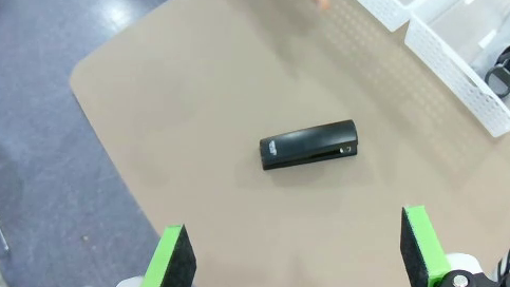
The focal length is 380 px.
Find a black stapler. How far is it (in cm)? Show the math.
Position in the image: (329, 141)
Edges: (261, 153), (357, 136)
Span in pixels = √((357 − 261)² + (153 − 136)²) = 97 px
Real span ≈ 11.2 cm
Distance = focal length × real span / span in pixels = 380 × 11.2 / 97 = 43.9 cm
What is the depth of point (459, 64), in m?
0.44
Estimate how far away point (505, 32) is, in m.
0.53
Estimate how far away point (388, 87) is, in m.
0.51
